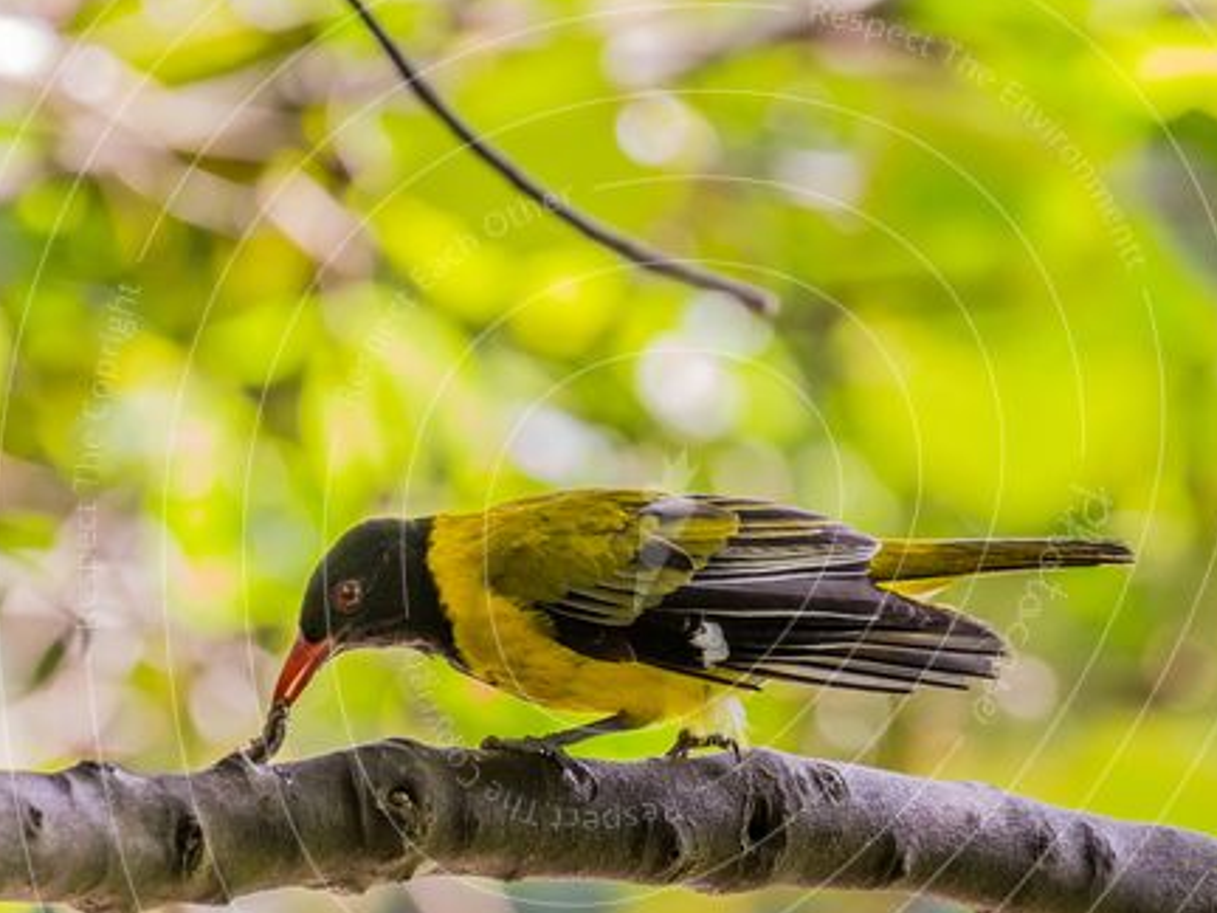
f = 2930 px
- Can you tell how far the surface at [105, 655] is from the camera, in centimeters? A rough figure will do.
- Maybe 77 centimeters.
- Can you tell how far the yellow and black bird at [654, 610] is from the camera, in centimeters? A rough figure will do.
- Maybe 69 centimeters.
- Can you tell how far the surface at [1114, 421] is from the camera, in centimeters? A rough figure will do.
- Maybe 77 centimeters.
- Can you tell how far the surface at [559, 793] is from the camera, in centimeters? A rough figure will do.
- Maybe 64 centimeters.
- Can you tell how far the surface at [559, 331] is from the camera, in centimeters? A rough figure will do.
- Maybe 75 centimeters.
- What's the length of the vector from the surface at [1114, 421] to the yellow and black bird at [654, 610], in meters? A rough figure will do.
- I get 0.15 meters.
